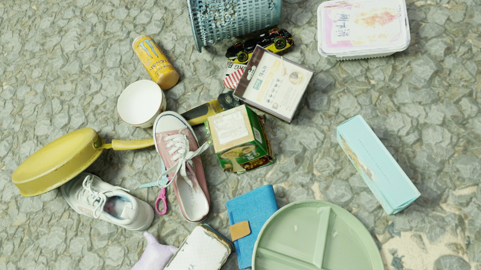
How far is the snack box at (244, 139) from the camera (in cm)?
68.3
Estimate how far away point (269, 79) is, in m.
0.659
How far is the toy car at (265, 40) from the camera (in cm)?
77.5
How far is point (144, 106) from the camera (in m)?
0.762
